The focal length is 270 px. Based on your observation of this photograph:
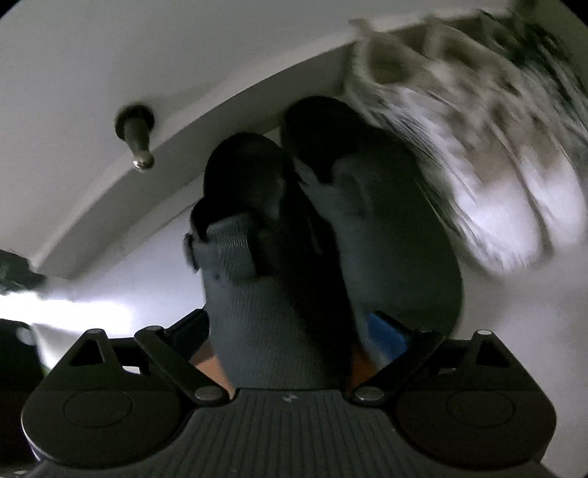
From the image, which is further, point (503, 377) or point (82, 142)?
point (82, 142)

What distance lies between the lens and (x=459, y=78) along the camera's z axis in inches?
7.06

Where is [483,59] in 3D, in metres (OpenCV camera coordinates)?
(0.196, -0.200, 0.171)

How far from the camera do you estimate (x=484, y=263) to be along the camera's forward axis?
23.1cm

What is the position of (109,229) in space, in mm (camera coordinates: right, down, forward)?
(-243, -35, 311)

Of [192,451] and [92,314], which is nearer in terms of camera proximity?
[192,451]

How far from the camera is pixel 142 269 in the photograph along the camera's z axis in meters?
0.33

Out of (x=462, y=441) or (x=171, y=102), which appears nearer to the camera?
(x=462, y=441)

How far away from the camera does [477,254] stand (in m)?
0.23

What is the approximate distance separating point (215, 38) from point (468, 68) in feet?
0.80

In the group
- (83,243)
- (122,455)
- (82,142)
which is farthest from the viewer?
(83,243)

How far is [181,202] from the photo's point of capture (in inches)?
13.38

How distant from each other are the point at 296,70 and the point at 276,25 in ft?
0.19

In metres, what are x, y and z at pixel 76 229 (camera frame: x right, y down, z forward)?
(-0.266, -0.033, 0.265)

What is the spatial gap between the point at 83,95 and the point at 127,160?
0.312ft

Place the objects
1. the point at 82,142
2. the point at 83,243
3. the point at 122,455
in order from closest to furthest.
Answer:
the point at 122,455 → the point at 82,142 → the point at 83,243

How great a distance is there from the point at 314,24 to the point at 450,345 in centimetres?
31.2

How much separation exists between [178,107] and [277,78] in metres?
0.11

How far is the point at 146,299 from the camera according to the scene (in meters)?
0.31

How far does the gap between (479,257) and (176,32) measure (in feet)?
1.19

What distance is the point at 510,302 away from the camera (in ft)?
0.71

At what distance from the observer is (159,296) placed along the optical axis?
0.31m

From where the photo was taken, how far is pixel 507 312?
21.5cm
